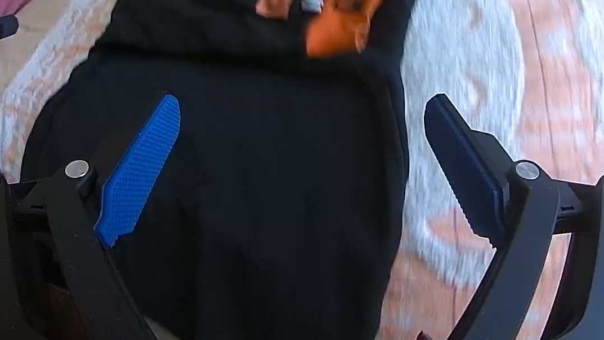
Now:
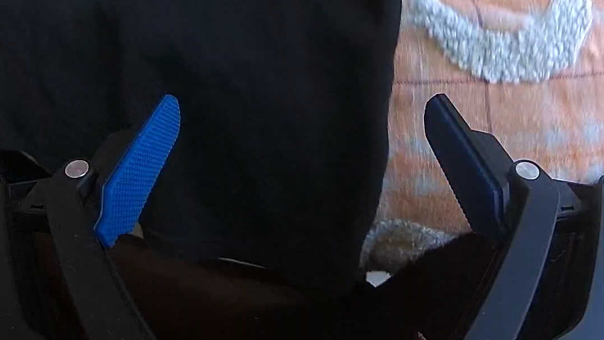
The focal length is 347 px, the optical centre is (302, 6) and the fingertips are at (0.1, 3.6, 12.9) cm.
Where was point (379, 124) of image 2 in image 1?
[374, 312]
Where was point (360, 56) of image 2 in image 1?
[366, 270]
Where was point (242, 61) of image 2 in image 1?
[284, 263]
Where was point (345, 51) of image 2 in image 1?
[357, 264]
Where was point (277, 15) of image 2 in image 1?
[313, 236]
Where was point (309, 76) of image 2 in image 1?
[331, 278]
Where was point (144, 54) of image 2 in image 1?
[214, 250]
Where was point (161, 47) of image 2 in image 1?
[228, 245]
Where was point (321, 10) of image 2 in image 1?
[345, 237]
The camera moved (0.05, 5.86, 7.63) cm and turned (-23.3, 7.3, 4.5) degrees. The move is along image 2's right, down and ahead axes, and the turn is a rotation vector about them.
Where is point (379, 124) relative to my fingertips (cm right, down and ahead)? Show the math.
Same point in image 1: (374, 312)
Lens distortion: too large to triangulate
Depth by eye ≈ 13.5 cm
Right of the camera ≈ 3.2 cm
Down from the camera ≈ 4.9 cm
Offset = (right, down, depth) - fingertips = (3.2, 4.9, 13.5) - (0.1, 3.6, 12.9) = (3.1, 1.3, 0.6) cm
Would closing now pinch that exact spot? maybe
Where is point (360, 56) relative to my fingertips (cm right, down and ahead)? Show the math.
Same point in image 1: (366, 270)
Lens distortion: too large to triangulate
Depth by eye ≈ 14.3 cm
Right of the camera = (x - centre x) * depth / focal length = (360 - 302) * 14.3 / 347 = 2.4 cm
Down from the camera = (y - centre y) * depth / focal length = (56 - 6) * 14.3 / 347 = 2.1 cm
Offset = (right, down, depth) - fingertips = (2.4, 2.1, 14.3) - (0.1, 3.6, 12.9) = (2.3, -1.5, 1.4) cm
Would closing now pinch that exact spot? no
